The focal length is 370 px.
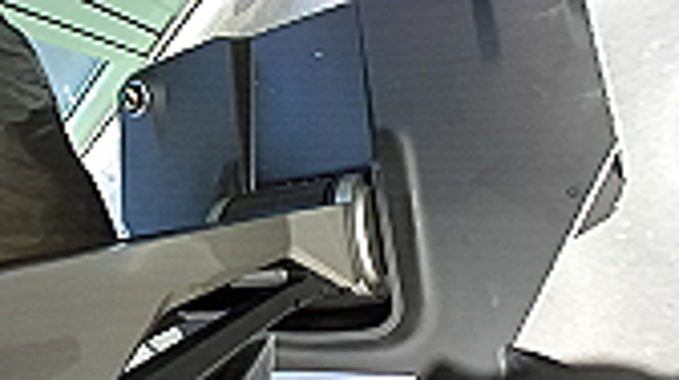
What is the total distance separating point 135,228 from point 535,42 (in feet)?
1.927

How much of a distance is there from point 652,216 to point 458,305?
0.402m

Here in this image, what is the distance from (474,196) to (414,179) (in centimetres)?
6.2

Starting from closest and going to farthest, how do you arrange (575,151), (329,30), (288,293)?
(288,293)
(575,151)
(329,30)

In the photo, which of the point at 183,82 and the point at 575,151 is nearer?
the point at 575,151

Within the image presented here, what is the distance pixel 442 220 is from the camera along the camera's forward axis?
37.5 cm

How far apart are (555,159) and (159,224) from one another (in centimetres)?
52.2

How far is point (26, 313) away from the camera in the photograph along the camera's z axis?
0.407 feet

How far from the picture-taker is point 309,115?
0.476m

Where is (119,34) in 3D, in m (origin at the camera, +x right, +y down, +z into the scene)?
(-0.506, -0.362, 0.846)

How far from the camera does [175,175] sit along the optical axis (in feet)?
1.776

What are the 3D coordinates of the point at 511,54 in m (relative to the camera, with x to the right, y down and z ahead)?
(0.177, -0.139, 0.375)

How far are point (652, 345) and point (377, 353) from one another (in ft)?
1.535

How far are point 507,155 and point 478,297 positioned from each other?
0.144 meters

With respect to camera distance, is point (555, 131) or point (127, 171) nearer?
point (555, 131)

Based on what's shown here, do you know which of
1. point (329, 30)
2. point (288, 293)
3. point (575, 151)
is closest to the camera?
point (288, 293)

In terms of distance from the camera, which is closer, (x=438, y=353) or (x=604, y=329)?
(x=438, y=353)

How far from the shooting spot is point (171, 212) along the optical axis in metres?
0.543

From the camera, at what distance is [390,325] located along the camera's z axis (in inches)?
14.63

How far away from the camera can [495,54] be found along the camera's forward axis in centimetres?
38.0

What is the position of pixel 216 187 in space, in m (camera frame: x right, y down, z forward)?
(-0.172, -0.003, 0.515)

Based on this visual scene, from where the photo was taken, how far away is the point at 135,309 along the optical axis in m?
0.159

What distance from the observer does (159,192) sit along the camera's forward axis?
1.813 ft
